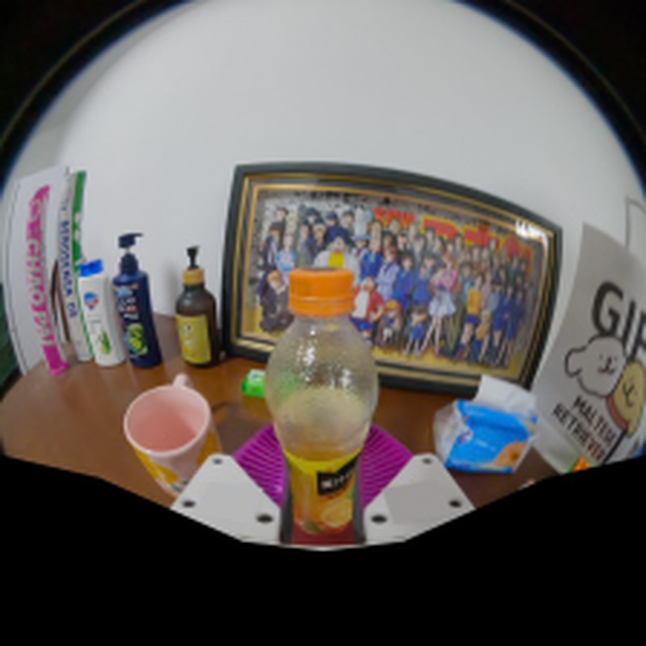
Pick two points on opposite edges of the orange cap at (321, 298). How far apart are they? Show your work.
Physical size ~ 1.6 cm
Edges: (321, 269), (321, 315)
Apparent size = 315 - 269 = 46 px
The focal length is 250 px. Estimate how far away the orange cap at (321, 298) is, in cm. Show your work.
Distance from the camera = focal length * physical size / apparent size = 250 * 1.6 / 46 = 8.7 cm
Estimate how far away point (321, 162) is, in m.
0.343
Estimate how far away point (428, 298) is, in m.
0.379
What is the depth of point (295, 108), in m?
0.367
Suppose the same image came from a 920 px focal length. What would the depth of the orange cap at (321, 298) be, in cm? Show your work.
Distance from the camera = focal length * physical size / apparent size = 920 * 1.6 / 46 = 32.0 cm
